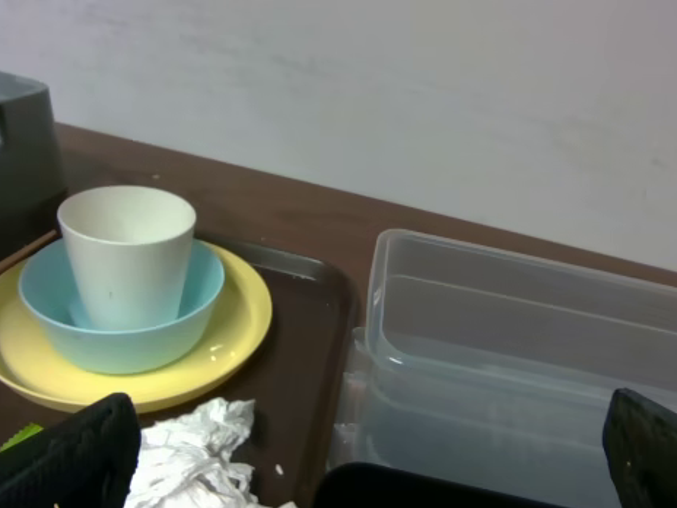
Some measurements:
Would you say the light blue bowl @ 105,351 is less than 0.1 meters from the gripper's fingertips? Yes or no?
no
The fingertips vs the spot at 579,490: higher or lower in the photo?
higher
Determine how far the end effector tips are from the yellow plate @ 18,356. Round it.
28 centimeters
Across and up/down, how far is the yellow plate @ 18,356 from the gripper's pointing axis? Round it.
left 21 centimeters and down 10 centimeters
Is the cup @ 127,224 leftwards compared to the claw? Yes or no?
yes
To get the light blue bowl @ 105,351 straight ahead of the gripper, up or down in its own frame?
down
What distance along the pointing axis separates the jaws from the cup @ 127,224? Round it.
21 centimeters
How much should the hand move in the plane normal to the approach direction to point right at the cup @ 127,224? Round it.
left 15 centimeters and down 3 centimeters
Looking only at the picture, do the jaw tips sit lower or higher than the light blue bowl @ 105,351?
lower
